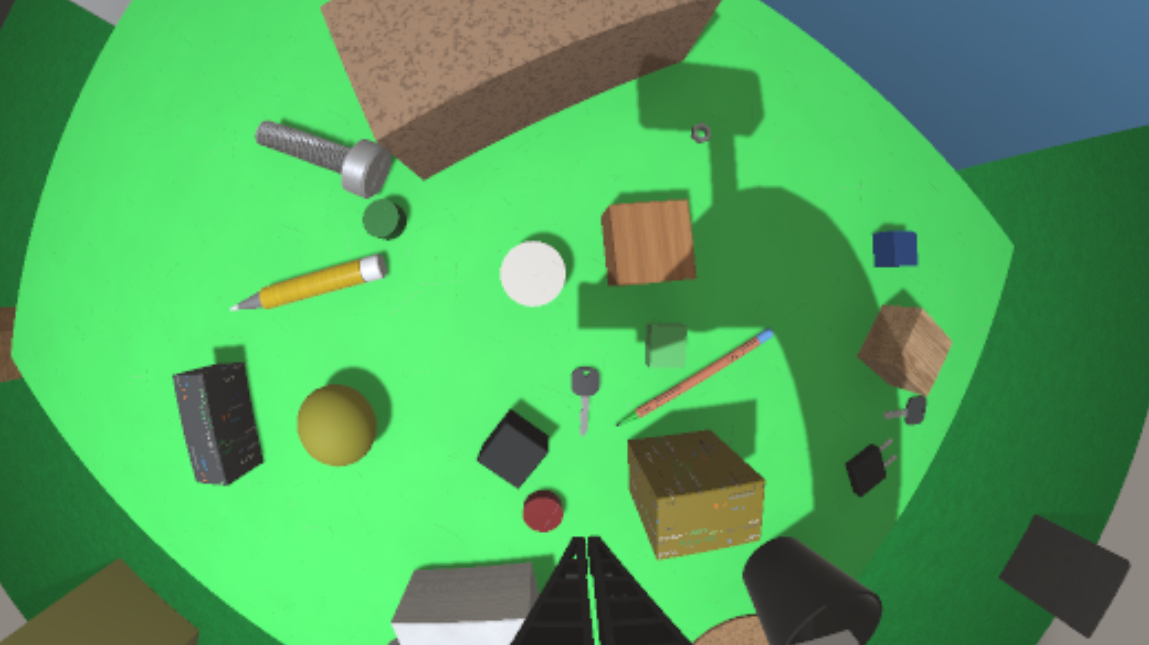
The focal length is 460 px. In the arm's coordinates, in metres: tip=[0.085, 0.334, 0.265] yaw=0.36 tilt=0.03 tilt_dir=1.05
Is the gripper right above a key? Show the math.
Key: at (584, 389)
Where the gripper would land: (565, 406)
Offset right in the picture ≈ 0.012 m
Offset up in the picture ≈ 0.013 m
Picture right, in the arm's axes = (cos(yaw), sin(yaw)) = (cos(0.36), sin(0.36)) = (0.936, 0.352)
Picture up, in the arm's axes = (-sin(yaw), cos(yaw)) = (-0.352, 0.936)
Move = offset right × picture right + offset up × picture up = 0.012 × (0.936, 0.352) + 0.013 × (-0.352, 0.936) = (0.007, 0.016) m
Goal = tip + move = (0.085, 0.334) + (0.007, 0.016) = (0.092, 0.350) m
Length of the move = √(0.007² + 0.016²) = 0.017 m
Lined up (within 0.02 m)? 0.017 < 0.02, so yes
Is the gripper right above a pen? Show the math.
Pen: at (699, 376)
Where the gripper would land: (565, 406)
Offset right in the picture ≈ 0.092 m
Offset up in the picture ≈ 0.021 m
Picture right, in the arm's axes = (cos(yaw), sin(yaw)) = (cos(0.36), sin(0.36)) = (0.936, 0.352)
Picture up, in the arm's axes = (-sin(yaw), cos(yaw)) = (-0.352, 0.936)
Move = offset right × picture right + offset up × picture up = 0.092 × (0.936, 0.352) + 0.021 × (-0.352, 0.936) = (0.079, 0.052) m
Goal = tip + move = (0.085, 0.334) + (0.079, 0.052) = (0.164, 0.386) m
Length of the move = √(0.079² + 0.052²) = 0.095 m
Lined up (within 0.02 m)? 0.095 ≥ 0.02, so no
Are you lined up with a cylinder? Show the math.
Cylinder: at (533, 275)
Where the gripper would land: (565, 406)
Offset right in the picture ≈ -0.022 m
Offset up in the picture ≈ 0.089 m
Picture right, in the arm's axes = (cos(yaw), sin(yaw)) = (cos(0.36), sin(0.36)) = (0.936, 0.352)
Picture up, in the arm's axes = (-sin(yaw), cos(yaw)) = (-0.352, 0.936)
Move = offset right × picture right + offset up × picture up = -0.022 × (0.936, 0.352) + 0.089 × (-0.352, 0.936) = (-0.052, 0.076) m
Goal = tip + move = (0.085, 0.334) + (-0.052, 0.076) = (0.033, 0.410) m
Length of the move = √((-0.052)² + 0.076²) = 0.092 m
Lined up (within 0.02 m)? 0.092 ≥ 0.02, so no
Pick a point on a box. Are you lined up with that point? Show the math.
Box: at (694, 493)
Where the gripper would land: (565, 406)
Offset right in the picture ≈ 0.065 m
Offset up in the picture ≈ -0.024 m
Picture right, in the arm's axes = (cos(yaw), sin(yaw)) = (cos(0.36), sin(0.36)) = (0.936, 0.352)
Picture up, in the arm's axes = (-sin(yaw), cos(yaw)) = (-0.352, 0.936)
Move = offset right × picture right + offset up × picture up = 0.065 × (0.936, 0.352) + (-0.024) × (-0.352, 0.936) = (0.069, 0.000) m
Goal = tip + move = (0.085, 0.334) + (0.069, 0.000) = (0.154, 0.334) m
Length of the move = √(0.069² + 0.000²) = 0.069 m
Lined up (within 0.02 m)? 0.069 ≥ 0.02, so no
